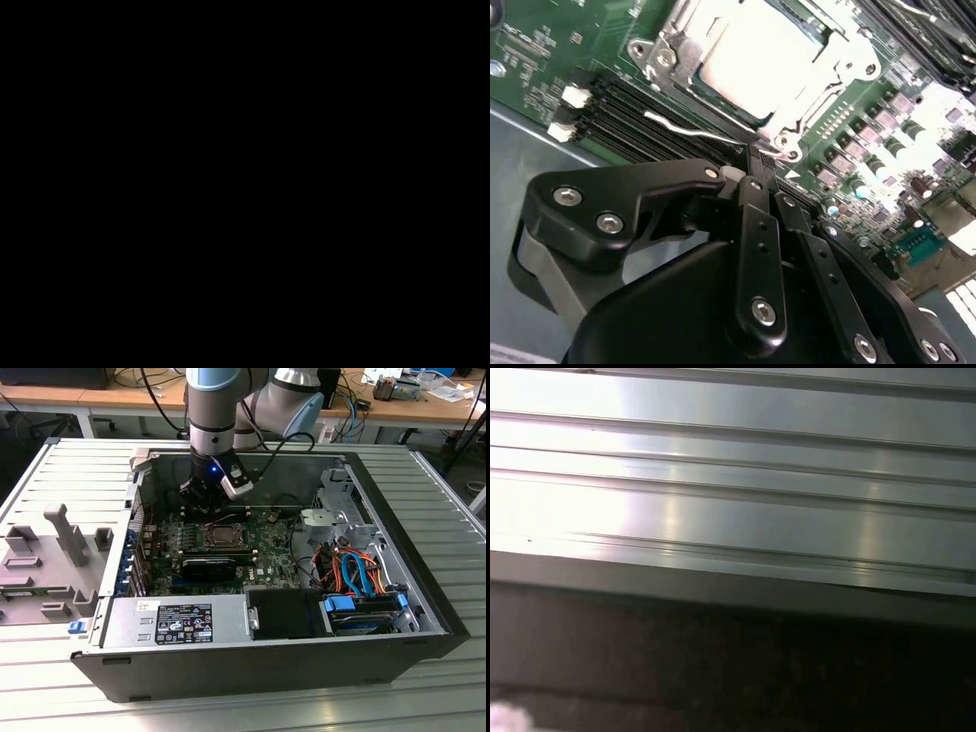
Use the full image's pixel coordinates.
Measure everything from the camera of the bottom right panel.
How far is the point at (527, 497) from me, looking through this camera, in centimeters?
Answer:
21.1 centimeters
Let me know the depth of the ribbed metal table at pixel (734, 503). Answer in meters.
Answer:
0.204 meters
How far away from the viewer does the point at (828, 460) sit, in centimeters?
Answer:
19.4 centimeters
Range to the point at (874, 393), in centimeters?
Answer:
19.4 centimeters
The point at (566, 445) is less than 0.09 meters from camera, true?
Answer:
Nope
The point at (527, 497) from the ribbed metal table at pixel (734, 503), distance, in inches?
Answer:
5.8 inches
